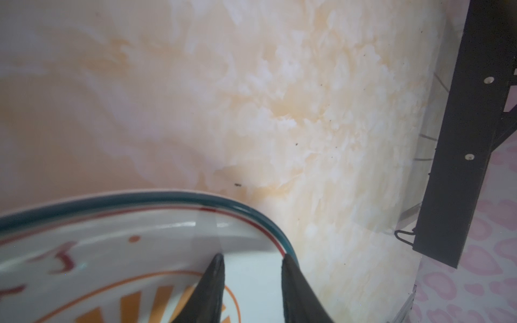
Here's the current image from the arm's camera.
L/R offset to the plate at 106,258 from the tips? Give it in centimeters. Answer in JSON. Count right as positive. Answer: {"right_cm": -5.5}
